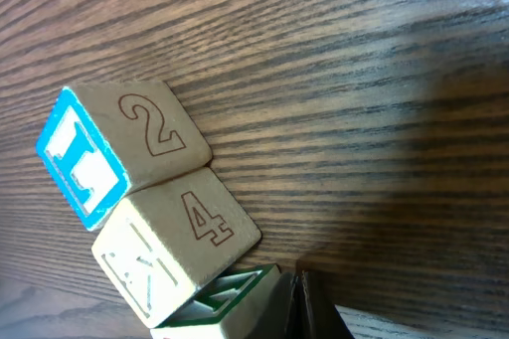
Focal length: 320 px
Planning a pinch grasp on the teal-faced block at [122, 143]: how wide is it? Approximately 0.041 meters.
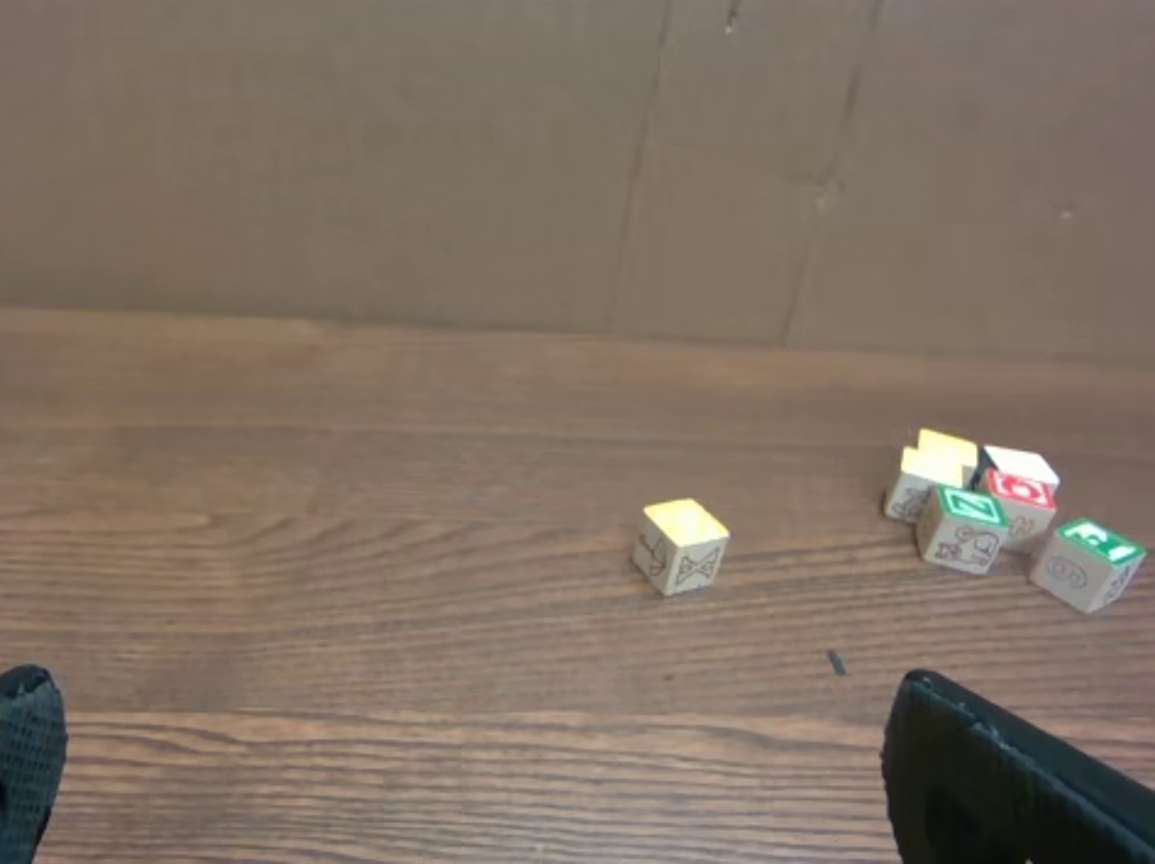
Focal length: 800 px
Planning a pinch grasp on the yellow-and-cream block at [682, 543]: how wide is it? Approximately 0.040 meters.
